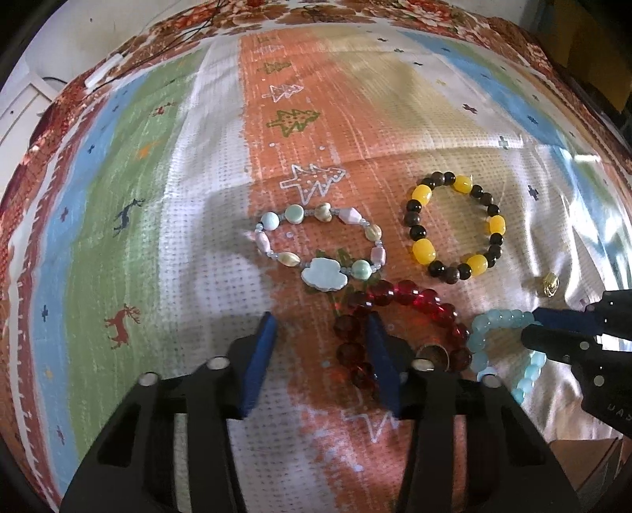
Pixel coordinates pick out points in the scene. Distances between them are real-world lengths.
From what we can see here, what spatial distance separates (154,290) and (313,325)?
9.7cm

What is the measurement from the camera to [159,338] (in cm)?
10.9

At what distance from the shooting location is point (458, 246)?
13.2 cm

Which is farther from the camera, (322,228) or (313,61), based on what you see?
(313,61)

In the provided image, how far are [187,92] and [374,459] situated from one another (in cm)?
38.0

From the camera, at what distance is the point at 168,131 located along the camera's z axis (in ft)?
0.589

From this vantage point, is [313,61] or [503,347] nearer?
[503,347]

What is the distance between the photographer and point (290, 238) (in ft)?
0.442

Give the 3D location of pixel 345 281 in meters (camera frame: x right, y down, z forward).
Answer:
(0.013, 0.011, 0.122)

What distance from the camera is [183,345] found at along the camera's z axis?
109 mm

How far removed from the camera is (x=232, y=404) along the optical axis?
2.37 inches

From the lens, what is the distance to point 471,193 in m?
0.146

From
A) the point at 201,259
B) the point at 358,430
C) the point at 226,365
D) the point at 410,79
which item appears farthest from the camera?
the point at 410,79

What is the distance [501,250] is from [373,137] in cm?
12.4

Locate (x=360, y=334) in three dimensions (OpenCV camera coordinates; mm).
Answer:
(20, 36, 114)

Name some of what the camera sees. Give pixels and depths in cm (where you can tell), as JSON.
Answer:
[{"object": "red bead bracelet", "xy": [411, 294]}, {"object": "yellow-and-dark bead bracelet", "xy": [423, 195]}, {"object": "pastel stone bracelet", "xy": [324, 275]}, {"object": "patterned cloth", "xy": [166, 245], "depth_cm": 13.1}, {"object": "small brown ring", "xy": [433, 353]}, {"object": "light blue bracelet", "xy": [480, 336]}]

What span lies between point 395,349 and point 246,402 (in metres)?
0.057

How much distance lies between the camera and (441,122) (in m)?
0.175
